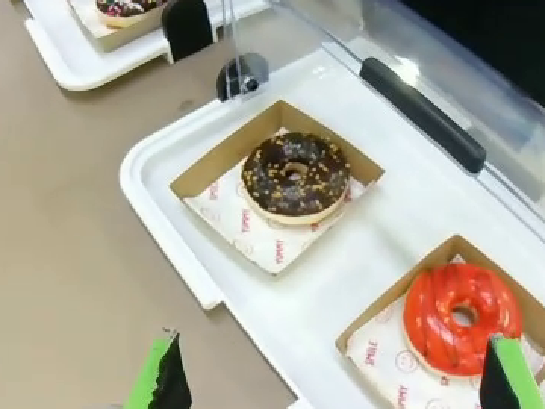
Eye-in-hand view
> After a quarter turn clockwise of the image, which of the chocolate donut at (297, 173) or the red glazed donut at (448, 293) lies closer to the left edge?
the red glazed donut
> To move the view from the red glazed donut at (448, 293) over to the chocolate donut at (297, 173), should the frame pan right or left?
left
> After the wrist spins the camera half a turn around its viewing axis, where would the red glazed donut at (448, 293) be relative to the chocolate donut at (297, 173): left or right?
left
